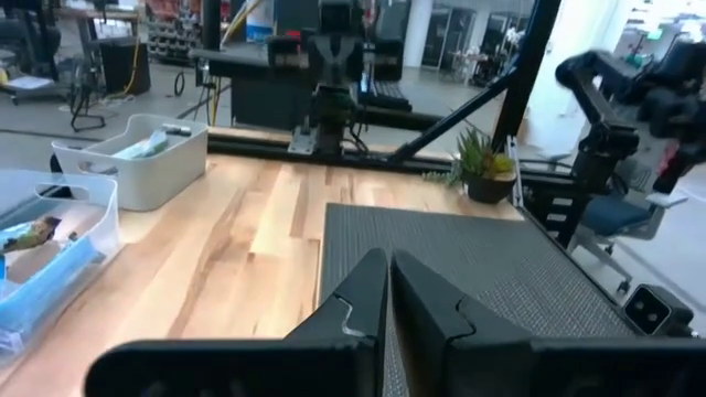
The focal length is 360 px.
> Taking depth into account, what's the distance between the spot at pixel (x=311, y=285) and the spot at pixel (x=333, y=43) in meters?
0.32
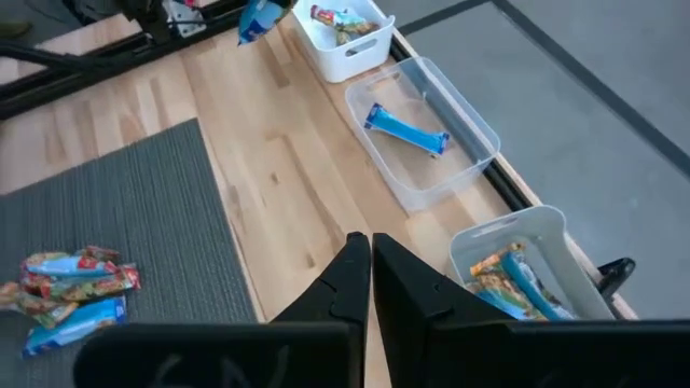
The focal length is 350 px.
> Taking depth into account, what's the distance between the spot at pixel (x=392, y=120) and the spot at pixel (x=648, y=237) in meters?
1.28
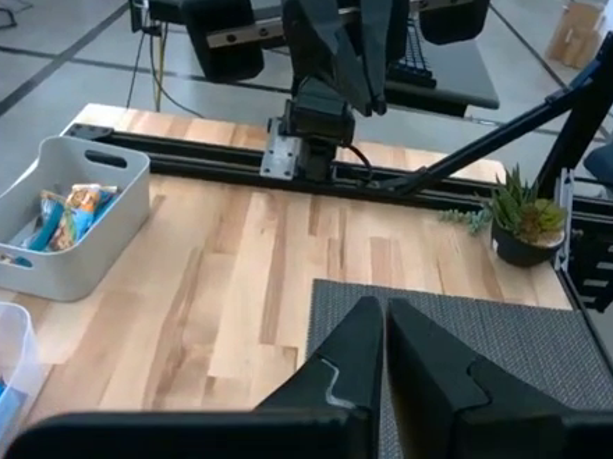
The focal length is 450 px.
> Taking depth into account, what's the distance between the spot at pixel (x=25, y=205) and the spot at pixel (x=538, y=333) in meters?
0.65
